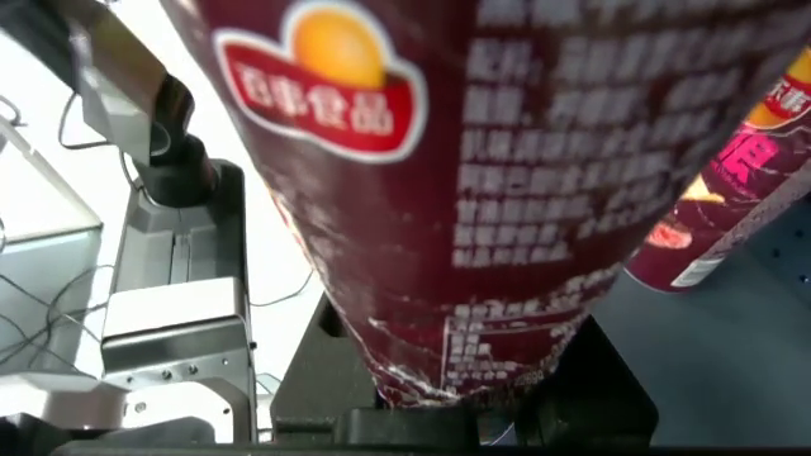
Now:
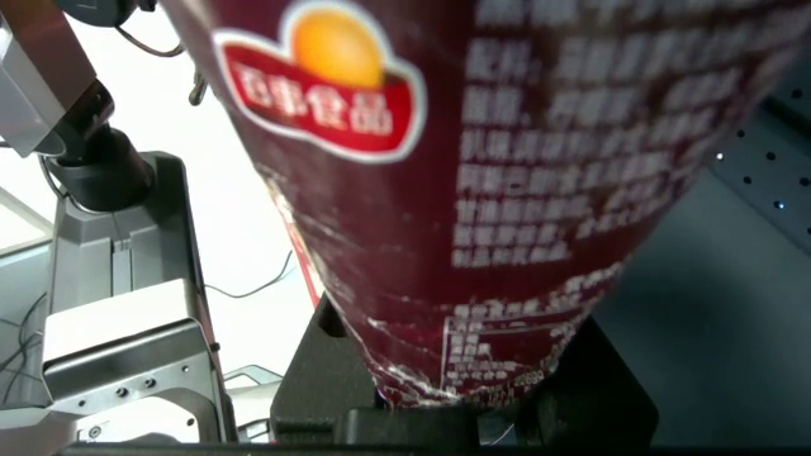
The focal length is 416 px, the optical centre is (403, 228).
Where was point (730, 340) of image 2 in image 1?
[752, 397]
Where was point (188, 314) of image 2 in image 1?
[234, 311]
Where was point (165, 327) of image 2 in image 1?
[213, 320]
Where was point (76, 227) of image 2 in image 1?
[145, 218]
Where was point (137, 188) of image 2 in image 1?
[203, 190]
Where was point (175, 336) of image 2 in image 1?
[220, 329]
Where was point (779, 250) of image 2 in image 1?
[805, 320]
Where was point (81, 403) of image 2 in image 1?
[129, 379]
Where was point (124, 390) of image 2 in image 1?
[169, 373]
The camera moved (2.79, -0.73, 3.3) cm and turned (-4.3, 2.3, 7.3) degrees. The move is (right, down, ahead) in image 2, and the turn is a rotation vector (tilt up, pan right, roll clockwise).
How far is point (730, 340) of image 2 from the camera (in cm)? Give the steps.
Same point in image 1: (752, 397)
Lens distortion: small
Corrected for the turn = (752, 397) rotated by (4.3, -2.3, -7.3) degrees = (733, 315)
Disparity in y = 315 - 340 = -25 px
Pixels from centre = 315 - 228 = 87 px
Depth = (focal length * move down - pixels from centre * move ahead) / disparity = (416 * (-0.73) - 87 * 3.3) / (-25) = (-303.68 - 287.1) / (-25) = -590.78 / (-25) = 23.6 cm
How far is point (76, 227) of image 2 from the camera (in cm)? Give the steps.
Same point in image 1: (145, 218)
Lens distortion: small
Corrected for the turn = (145, 218) rotated by (4.3, -2.3, -7.3) degrees = (120, 221)
Disparity in x = 120 - 76 = 44 px
Pixels from centre = 120 - 403 = -283 px
Depth = (focal length * move right - pixels from centre * move ahead) / disparity = (416 * 2.79 - (-283) * 3.3) / 44 = (1160.64 - (-933.9)) / 44 = 2094.54 / 44 = 47.6 cm
